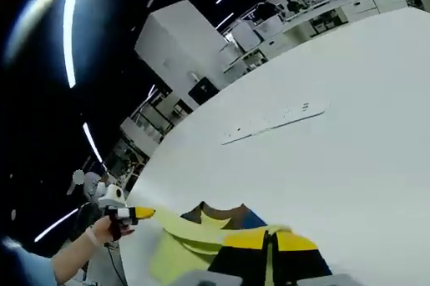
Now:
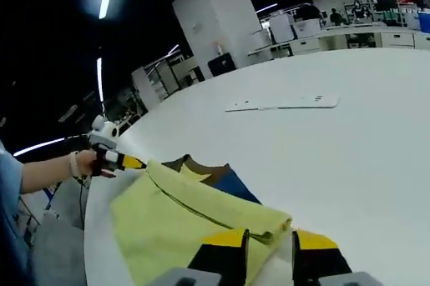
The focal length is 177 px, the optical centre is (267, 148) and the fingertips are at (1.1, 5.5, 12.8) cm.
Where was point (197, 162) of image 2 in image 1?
[214, 207]
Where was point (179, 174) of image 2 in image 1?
[201, 225]
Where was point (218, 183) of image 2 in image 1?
[240, 225]
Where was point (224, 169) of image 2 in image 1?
[241, 210]
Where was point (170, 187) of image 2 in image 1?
[196, 239]
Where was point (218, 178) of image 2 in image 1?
[238, 220]
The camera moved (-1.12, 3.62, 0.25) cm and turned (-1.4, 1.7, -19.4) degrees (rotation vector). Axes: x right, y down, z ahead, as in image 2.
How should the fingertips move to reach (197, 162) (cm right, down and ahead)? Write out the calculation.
Match in image 1: (214, 207)
Lens distortion: too large to triangulate
Depth by eye ≈ 30.1 cm
Right of the camera ≈ -12.7 cm
Down from the camera ≈ 2.6 cm
Offset = (right, down, depth) − fingertips = (-12.7, 2.6, 30.1) − (1.1, 5.5, 12.8) = (-13.8, -2.9, 17.3) cm
If I closed now, would that point be between the fingertips? no
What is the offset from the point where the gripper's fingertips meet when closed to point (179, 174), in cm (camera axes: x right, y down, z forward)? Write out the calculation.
Match in image 1: (201, 225)
Lens distortion: too large to triangulate
Depth by eye ≈ 25.2 cm
Right of the camera ≈ -14.0 cm
Down from the camera ≈ 4.2 cm
Offset = (right, down, depth) − fingertips = (-14.0, 4.2, 25.2) − (1.1, 5.5, 12.8) = (-15.1, -1.3, 12.4) cm
If I closed now, would that point be between the fingertips? no
